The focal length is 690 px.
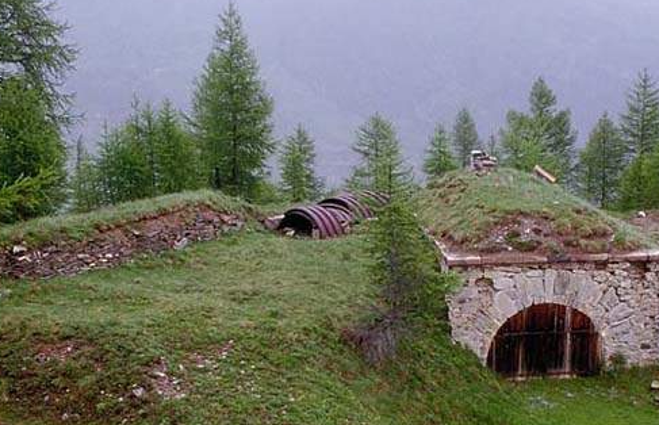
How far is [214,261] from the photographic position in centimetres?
1831

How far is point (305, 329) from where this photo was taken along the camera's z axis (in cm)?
1305

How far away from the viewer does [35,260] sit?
15.6 meters

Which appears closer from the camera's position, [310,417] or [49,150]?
[310,417]

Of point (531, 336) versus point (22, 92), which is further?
point (22, 92)

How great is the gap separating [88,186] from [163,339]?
26.4 m

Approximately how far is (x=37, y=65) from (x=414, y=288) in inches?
547

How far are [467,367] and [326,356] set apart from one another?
3607mm

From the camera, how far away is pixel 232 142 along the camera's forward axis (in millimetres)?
31140

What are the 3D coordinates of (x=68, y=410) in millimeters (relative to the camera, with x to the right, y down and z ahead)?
(-4114, 3123, 10704)

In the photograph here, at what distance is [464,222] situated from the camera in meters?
16.6

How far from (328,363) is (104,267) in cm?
717

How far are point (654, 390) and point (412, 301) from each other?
19.2ft

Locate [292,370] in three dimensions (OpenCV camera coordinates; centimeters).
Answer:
(-64, 274, 1188)

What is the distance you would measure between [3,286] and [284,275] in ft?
20.3

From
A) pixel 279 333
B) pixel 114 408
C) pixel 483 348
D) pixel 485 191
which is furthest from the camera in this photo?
pixel 485 191

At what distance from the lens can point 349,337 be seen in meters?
13.3

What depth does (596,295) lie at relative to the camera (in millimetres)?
15487

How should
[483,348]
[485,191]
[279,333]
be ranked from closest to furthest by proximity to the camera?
[279,333] < [483,348] < [485,191]

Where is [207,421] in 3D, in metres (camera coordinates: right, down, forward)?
(-1.85, 3.19, 10.35)

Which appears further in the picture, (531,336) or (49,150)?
(49,150)

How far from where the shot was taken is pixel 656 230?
2871cm

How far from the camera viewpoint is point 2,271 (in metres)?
15.0
